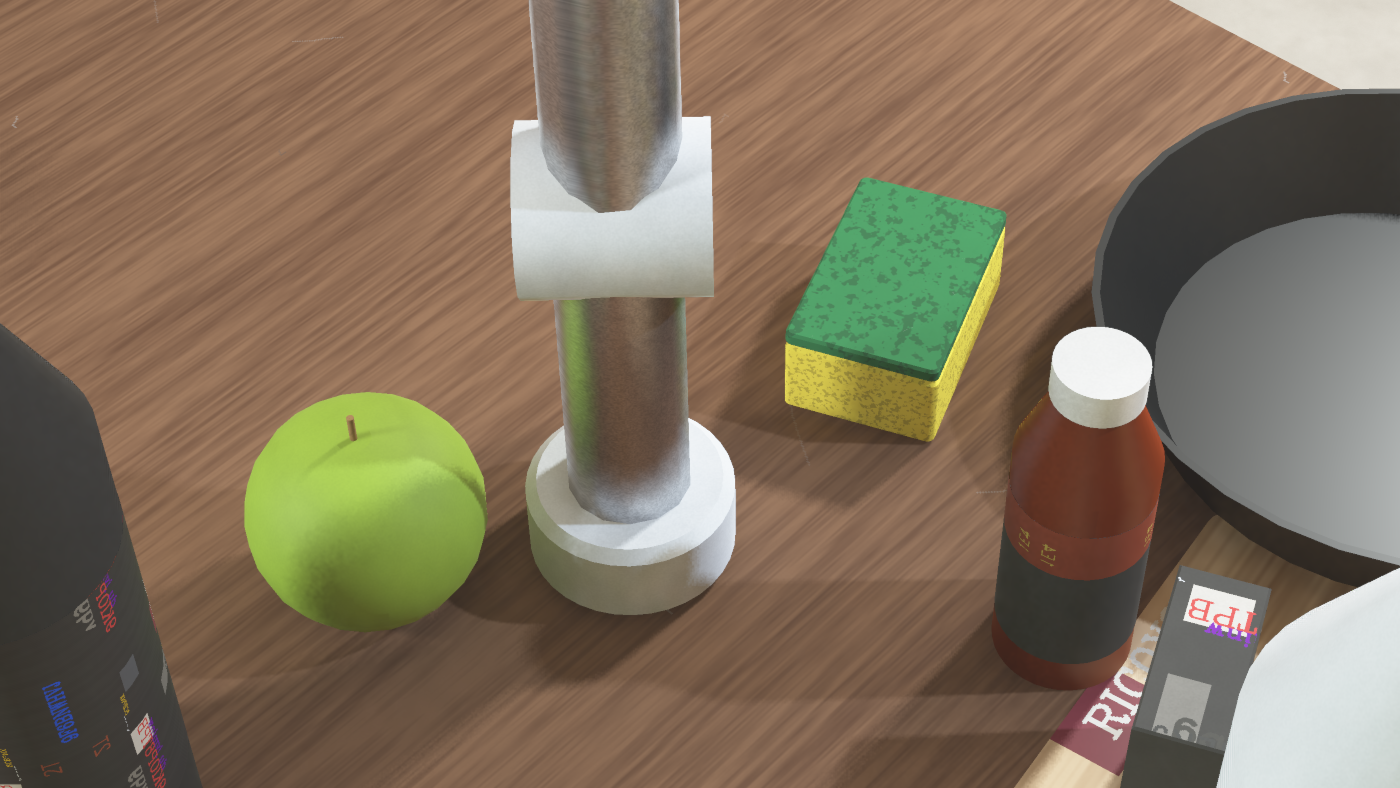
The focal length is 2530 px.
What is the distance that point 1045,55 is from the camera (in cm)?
106.7

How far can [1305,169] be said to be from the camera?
3.234ft

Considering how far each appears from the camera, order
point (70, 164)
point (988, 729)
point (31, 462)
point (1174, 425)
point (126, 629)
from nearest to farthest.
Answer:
1. point (31, 462)
2. point (126, 629)
3. point (988, 729)
4. point (1174, 425)
5. point (70, 164)

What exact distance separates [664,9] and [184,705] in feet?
0.996

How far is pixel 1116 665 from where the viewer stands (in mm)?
848

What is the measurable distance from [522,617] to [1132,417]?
0.759 feet

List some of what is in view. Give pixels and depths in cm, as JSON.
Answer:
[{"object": "sponge", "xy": [894, 308], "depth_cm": 91.4}]

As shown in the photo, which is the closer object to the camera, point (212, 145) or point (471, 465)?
point (471, 465)

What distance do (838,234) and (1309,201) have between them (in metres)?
0.195

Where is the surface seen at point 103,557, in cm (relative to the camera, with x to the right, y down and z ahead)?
(-16.3, 4.5, 69.2)

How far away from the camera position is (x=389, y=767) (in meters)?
0.831

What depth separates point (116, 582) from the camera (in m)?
0.703

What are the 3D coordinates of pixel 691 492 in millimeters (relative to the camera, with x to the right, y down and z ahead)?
(-3, 34, 863)

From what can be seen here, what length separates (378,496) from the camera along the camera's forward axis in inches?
32.20

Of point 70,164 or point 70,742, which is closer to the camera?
point 70,742

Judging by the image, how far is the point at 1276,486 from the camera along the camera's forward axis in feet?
2.953

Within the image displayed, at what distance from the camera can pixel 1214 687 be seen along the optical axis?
742 millimetres

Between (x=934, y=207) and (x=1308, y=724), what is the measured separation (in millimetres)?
440
